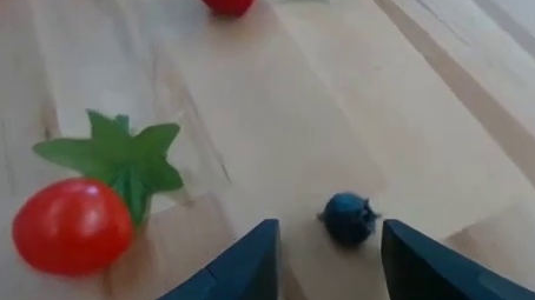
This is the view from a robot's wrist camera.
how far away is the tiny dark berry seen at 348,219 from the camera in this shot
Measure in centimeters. Roughly 11.0 cm
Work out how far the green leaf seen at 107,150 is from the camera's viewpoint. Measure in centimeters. Roughly 11.4 cm
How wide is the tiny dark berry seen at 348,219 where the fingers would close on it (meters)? Roughly 0.016 m
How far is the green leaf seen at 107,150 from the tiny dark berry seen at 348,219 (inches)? Roughly 2.9 in
